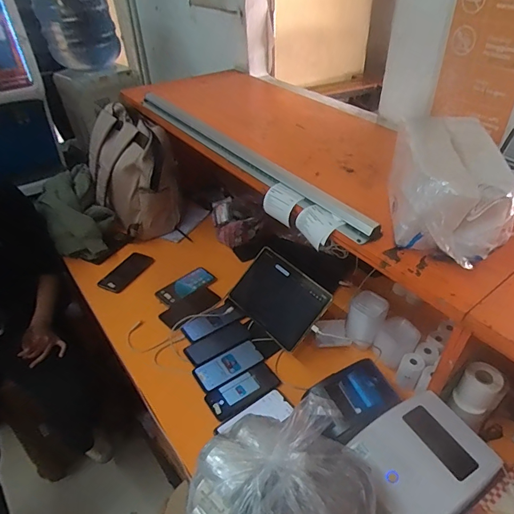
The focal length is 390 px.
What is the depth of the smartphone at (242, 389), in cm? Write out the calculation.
Opposite edges: (211, 411), (272, 371)
True size across the view ≈ 16.8 cm
Size in the image = sqrt((272 - 211)^2 + (411 - 371)^2) = 73 px
Distance from the camera = focal length * true size / size in the image = 390 * 16.8 / 73 = 89.8 cm
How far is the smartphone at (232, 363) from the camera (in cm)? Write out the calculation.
Opposite edges: (198, 383), (258, 350)
True size across the view ≈ 16.5 cm
Size in the image = sqrt((258 - 198)^2 + (383 - 350)^2) = 68 px
Distance from the camera = focal length * true size / size in the image = 390 * 16.5 / 68 = 94.6 cm
